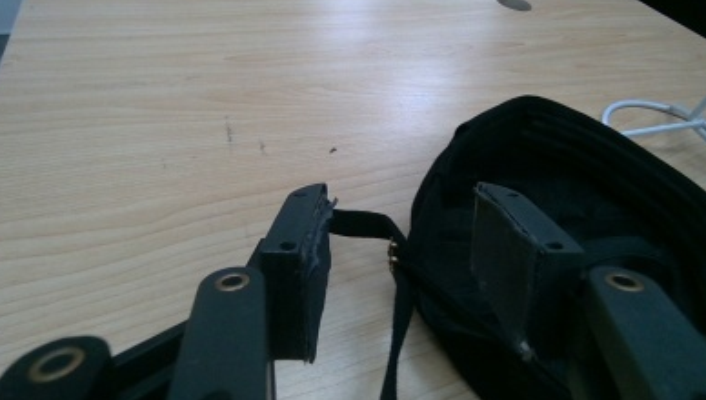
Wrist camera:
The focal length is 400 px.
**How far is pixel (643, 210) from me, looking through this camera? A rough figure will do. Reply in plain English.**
24 cm or so.

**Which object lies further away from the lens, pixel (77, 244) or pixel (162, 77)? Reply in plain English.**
Pixel (162, 77) is the farther one.

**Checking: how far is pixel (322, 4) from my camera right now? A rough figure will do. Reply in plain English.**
Roughly 43 cm.

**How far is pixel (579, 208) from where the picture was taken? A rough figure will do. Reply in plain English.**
It's 25 cm away.

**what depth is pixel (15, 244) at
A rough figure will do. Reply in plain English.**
Maybe 21 cm.

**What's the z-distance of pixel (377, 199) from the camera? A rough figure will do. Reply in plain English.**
26 cm.

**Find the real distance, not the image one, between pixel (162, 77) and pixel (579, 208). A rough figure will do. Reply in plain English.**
Close to 32 cm.

